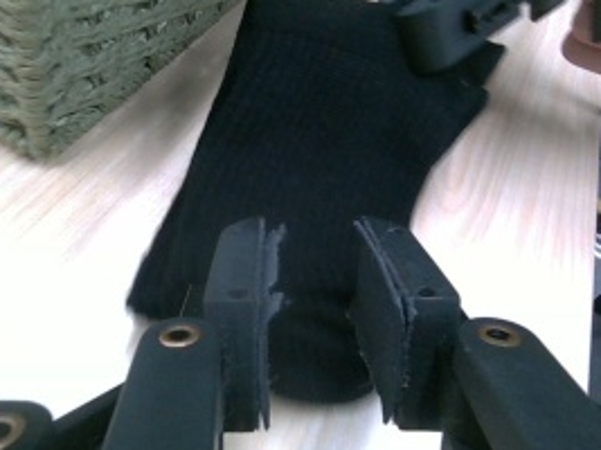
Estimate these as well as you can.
depth reading for the sock seen at [318, 127] - 17.8 cm.
point [505, 19] distance to camera - 16.1 cm.
point [480, 12] to the sock seen at [318, 127] dist - 6.2 cm.
point [480, 12] camera depth - 15.2 cm.
range delta point [505, 205] minus point [440, 7] - 7.7 cm.
nearest to cam (point [75, 286]|point [496, 120]) - Point [75, 286].
camera depth of point [25, 86] - 12.6 cm.
est. distance point [496, 120] to point [505, 205] - 5.7 cm.
